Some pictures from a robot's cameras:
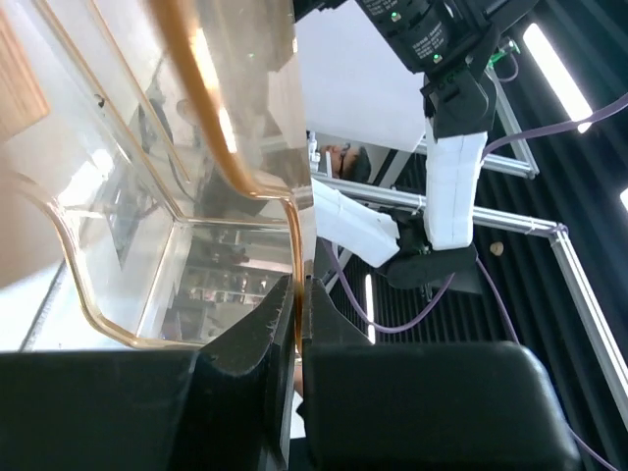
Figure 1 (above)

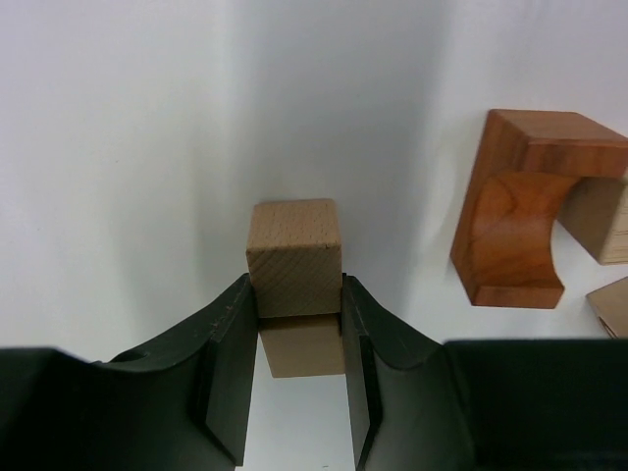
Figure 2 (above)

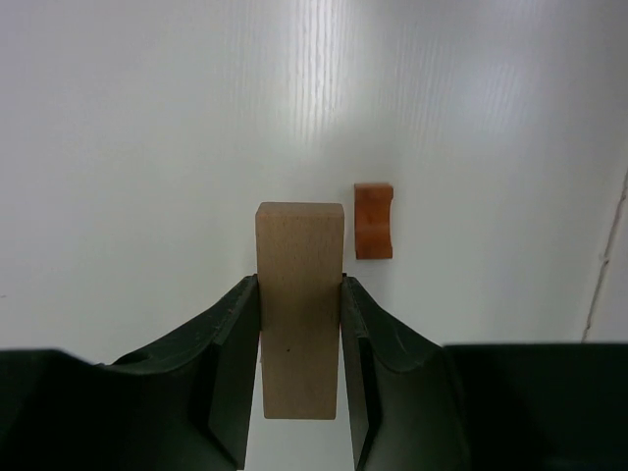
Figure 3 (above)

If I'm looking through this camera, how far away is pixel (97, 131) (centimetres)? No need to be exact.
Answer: ~33 cm
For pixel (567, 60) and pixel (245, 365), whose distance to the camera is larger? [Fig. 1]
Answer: Pixel (567, 60)
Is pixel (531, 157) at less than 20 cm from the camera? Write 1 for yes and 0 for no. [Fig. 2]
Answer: 1
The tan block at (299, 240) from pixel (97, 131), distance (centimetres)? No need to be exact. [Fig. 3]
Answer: ~28 cm
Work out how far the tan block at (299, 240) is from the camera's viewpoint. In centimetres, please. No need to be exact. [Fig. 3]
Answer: ~13 cm
